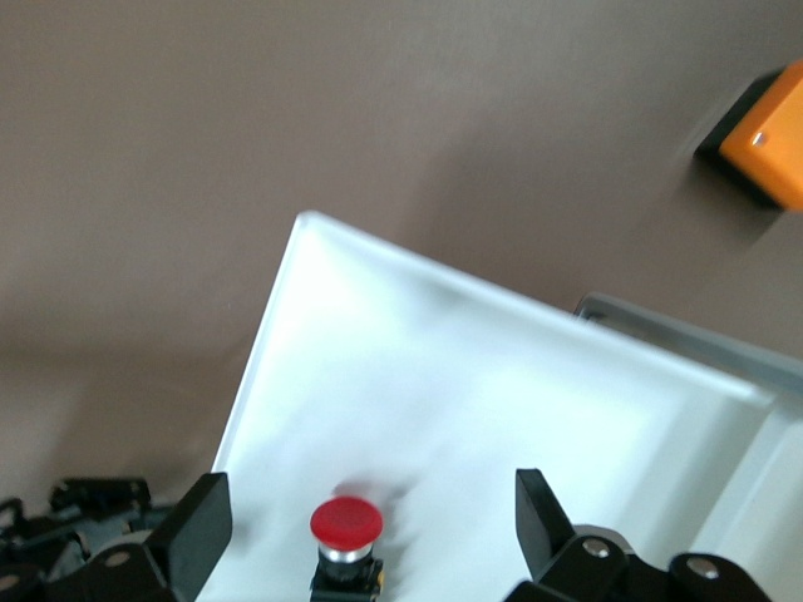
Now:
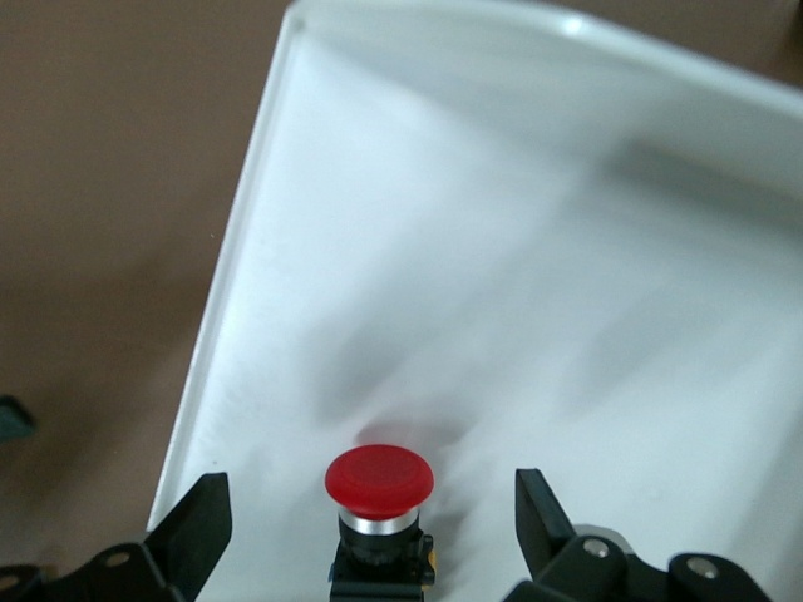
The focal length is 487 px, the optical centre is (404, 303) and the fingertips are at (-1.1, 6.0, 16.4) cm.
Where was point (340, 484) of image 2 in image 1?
[320, 524]
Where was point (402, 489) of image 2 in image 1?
[361, 530]
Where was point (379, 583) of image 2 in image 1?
[344, 593]
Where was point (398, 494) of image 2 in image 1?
[359, 533]
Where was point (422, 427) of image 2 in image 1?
[378, 486]
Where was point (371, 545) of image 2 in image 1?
[339, 567]
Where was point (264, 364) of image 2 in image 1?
[271, 439]
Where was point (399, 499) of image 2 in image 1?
[359, 537]
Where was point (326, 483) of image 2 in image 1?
[311, 523]
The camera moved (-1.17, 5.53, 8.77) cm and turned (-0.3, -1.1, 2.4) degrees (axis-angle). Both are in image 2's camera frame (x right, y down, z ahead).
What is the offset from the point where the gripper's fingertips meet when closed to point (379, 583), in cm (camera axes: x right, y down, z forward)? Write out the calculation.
Match in image 1: (344, 593)
Lens distortion: small
Without the rotation = (344, 593) rotated by (0.3, 1.1, -2.4) degrees = (366, 591)
Parallax in x = 366 - 379 = -13 px
Pixels from centre = 366 - 404 = -38 px
Depth = (focal length * move right - pixels from centre * move ahead) / parallax = (487 * (-1.17) - (-38) * 8.77) / (-13) = (-569.79 - (-333.26)) / (-13) = -236.53 / (-13) = 18.2 cm
Right of the camera = (x - centre x) * depth / focal length = (379 - 404) * 18.2 / 487 = -0.9 cm
Down from the camera = (y - centre y) * depth / focal length = (583 - 303) * 18.2 / 487 = 10.5 cm
From the fingertips = (right, down, depth) - fingertips = (-0.9, 10.5, 18.2) - (-1.1, 6.0, 16.4) = (0.2, 4.5, 1.8) cm
Between the fingers? no
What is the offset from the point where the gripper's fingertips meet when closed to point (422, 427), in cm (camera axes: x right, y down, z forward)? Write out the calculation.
Match in image 1: (378, 486)
Lens distortion: small
Without the rotation = (378, 486) rotated by (0.3, 1.1, -2.4) degrees = (395, 484)
Parallax in y = 484 - 427 = 57 px
Pixels from centre = 484 - 303 = 181 px
Depth = (focal length * move down - pixels from centre * move ahead) / parallax = (487 * 5.53 - 181 * 8.77) / 57 = (2693.11 - 1587.37) / 57 = 1105.74 / 57 = 19.4 cm
Right of the camera = (x - centre x) * depth / focal length = (422 - 404) * 19.4 / 487 = 0.7 cm
Down from the camera = (y - centre y) * depth / focal length = (427 - 303) * 19.4 / 487 = 4.9 cm
From the fingertips = (right, down, depth) - fingertips = (0.7, 4.9, 19.4) - (-1.1, 6.0, 16.4) = (1.8, -1.1, 3.0) cm
Between the fingers? no
